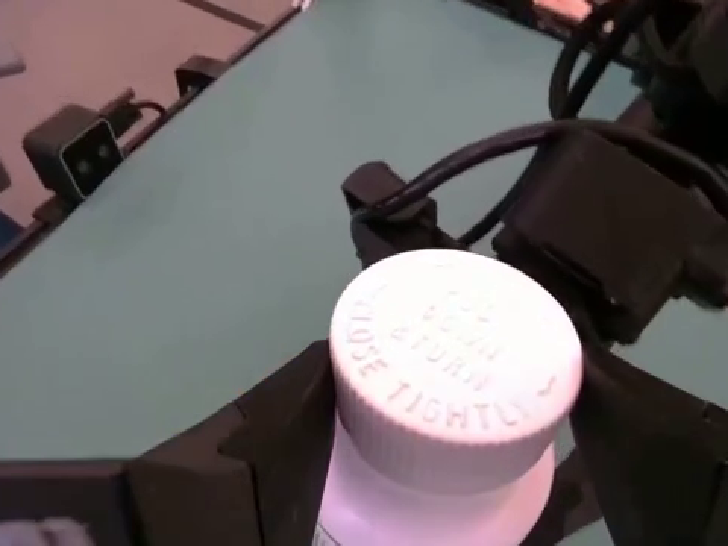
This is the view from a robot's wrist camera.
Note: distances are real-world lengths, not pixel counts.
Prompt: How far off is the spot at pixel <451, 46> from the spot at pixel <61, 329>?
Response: 18.0 in

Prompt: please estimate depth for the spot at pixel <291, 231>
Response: 13.8 in

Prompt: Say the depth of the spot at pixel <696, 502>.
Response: 2.3 in

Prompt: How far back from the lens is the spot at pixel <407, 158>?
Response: 16.4 in

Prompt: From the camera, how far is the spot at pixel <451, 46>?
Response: 20.8 in

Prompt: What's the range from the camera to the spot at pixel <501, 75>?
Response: 20.4 in

